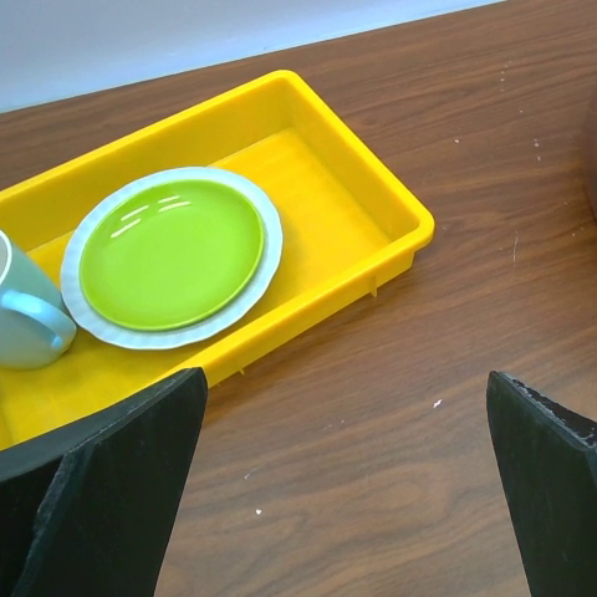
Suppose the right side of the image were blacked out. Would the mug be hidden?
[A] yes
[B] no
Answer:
B
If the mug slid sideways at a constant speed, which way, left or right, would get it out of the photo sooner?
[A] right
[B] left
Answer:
B
